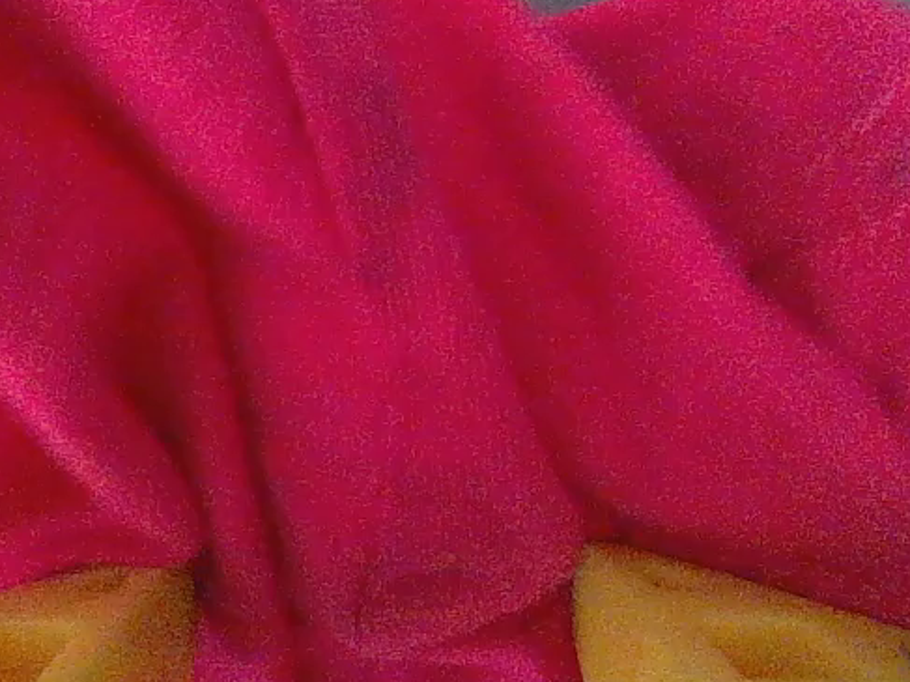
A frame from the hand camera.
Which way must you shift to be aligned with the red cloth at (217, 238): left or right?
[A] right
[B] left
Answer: [B]
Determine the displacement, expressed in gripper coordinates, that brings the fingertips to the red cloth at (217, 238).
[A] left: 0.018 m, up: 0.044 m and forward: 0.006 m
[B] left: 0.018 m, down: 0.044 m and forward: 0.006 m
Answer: [A]
